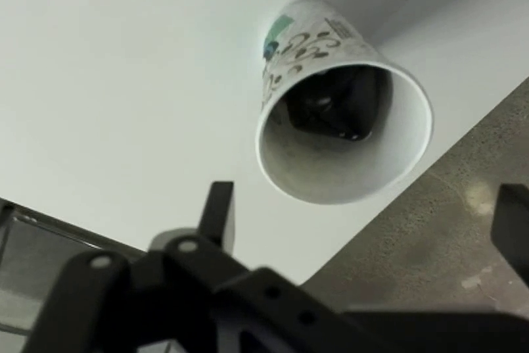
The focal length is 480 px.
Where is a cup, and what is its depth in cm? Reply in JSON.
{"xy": [328, 169], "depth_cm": 29.0}
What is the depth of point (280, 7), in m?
0.313
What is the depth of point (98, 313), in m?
0.091
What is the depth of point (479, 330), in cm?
9.0
